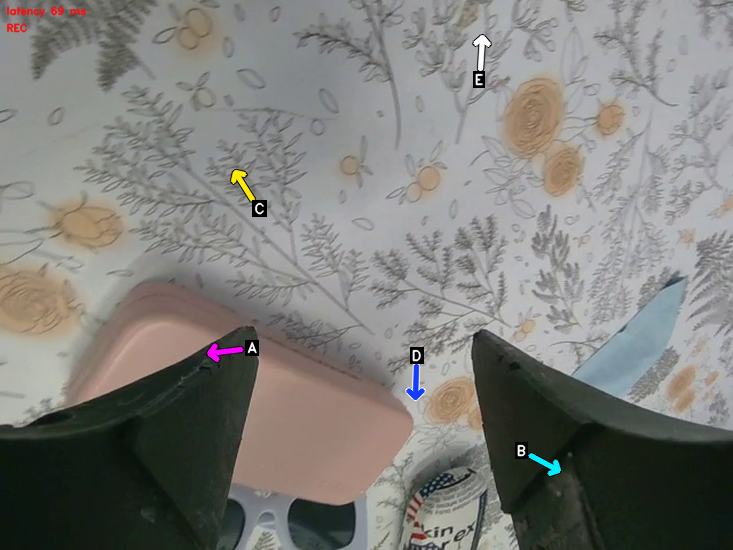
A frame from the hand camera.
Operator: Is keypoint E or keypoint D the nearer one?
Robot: Keypoint E is the nearer one.
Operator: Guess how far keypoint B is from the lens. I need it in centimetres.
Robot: That's 8.2cm.
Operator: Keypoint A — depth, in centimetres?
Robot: It's 11.5cm away.
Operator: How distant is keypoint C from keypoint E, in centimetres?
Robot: 12.6cm or so.
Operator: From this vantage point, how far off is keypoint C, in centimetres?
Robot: Looks like 18.1cm.
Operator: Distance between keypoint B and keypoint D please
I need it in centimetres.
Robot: I'd say 20.6cm.
